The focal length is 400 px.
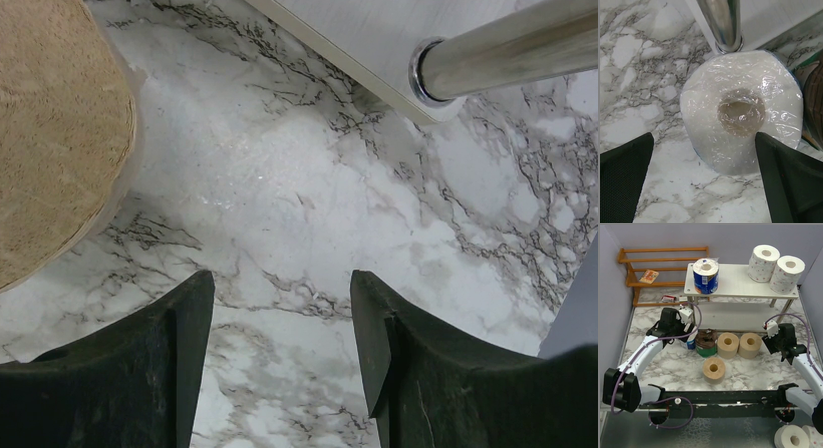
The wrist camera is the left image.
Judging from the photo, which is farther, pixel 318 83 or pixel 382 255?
pixel 382 255

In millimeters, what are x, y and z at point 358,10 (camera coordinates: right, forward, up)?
(25, 167, 90)

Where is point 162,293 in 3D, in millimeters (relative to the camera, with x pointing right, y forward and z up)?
(-77, 222, -39)

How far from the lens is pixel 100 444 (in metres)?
0.065

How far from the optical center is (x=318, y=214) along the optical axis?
0.245 meters

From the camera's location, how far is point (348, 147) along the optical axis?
245mm

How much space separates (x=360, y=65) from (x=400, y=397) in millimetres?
138

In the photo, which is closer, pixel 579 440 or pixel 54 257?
pixel 579 440

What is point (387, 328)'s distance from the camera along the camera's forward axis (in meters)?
0.092

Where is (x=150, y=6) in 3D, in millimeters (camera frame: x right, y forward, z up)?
(-74, 198, 109)

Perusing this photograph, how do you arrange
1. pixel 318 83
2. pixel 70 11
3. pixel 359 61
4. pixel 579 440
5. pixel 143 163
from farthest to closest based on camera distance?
pixel 318 83 > pixel 143 163 > pixel 359 61 > pixel 70 11 > pixel 579 440

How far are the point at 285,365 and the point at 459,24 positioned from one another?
0.214 metres

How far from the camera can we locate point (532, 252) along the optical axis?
309 mm

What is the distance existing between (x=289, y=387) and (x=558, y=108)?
283 mm

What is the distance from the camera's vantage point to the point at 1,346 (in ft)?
0.655

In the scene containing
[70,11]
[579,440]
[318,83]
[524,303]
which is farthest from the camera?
[524,303]

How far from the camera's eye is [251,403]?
0.821 ft

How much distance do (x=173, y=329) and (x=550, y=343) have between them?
356mm

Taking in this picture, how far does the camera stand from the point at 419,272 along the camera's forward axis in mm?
276

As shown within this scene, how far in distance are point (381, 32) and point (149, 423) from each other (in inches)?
6.63

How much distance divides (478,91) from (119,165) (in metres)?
0.139

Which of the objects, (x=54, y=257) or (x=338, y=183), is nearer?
(x=54, y=257)

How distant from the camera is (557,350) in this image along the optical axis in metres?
0.342
